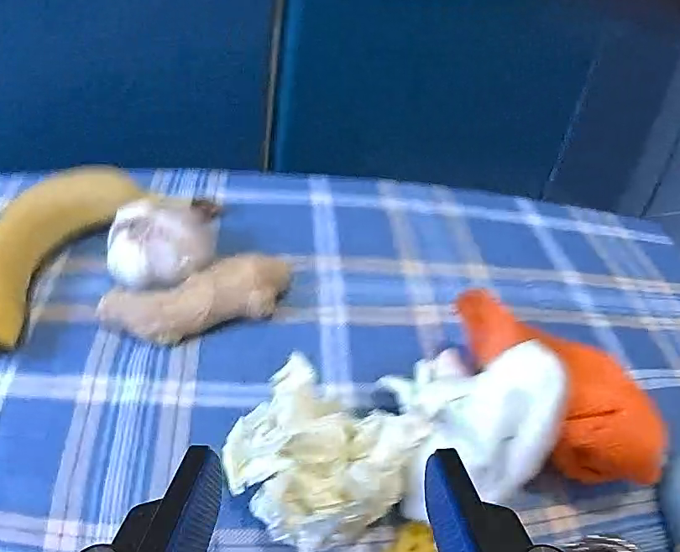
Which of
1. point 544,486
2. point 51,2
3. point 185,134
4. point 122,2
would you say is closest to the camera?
point 544,486

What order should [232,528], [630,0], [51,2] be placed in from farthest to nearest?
1. [630,0]
2. [51,2]
3. [232,528]

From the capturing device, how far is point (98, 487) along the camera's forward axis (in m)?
0.164

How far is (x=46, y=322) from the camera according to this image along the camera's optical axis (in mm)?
222

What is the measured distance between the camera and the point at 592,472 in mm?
176

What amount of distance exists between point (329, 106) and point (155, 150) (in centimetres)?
18.6

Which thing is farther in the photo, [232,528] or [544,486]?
[544,486]

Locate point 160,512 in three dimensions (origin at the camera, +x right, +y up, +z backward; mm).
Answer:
(-34, -44, -85)

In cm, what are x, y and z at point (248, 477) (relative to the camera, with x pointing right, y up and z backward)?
(-2.9, -6.3, -15.2)

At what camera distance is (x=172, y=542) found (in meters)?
0.078

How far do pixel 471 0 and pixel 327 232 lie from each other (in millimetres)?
388

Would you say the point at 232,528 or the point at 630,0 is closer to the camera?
the point at 232,528

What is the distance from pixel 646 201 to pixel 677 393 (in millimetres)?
901

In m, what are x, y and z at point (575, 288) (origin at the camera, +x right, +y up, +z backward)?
(0.146, -0.005, -0.299)

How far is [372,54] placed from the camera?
20.19 inches

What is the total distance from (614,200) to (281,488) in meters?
0.976

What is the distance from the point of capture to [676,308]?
0.304 m

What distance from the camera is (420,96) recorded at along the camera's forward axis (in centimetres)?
57.4

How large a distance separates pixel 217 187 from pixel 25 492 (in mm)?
222

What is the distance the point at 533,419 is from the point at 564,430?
0.095ft

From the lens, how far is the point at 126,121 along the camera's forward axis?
447 millimetres

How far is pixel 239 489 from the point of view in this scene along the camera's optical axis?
0.156m

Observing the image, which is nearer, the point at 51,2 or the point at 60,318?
the point at 60,318
